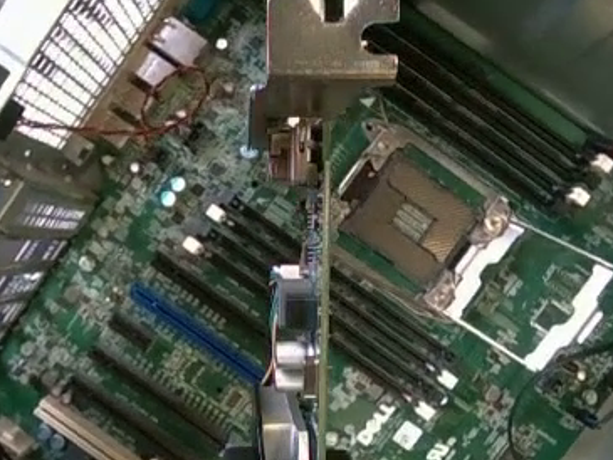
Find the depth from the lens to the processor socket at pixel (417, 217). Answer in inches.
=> 14.2 in
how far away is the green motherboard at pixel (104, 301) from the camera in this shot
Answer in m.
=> 0.352 m
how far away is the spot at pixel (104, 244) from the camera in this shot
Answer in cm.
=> 35.3 cm
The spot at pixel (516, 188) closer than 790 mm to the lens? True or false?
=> true
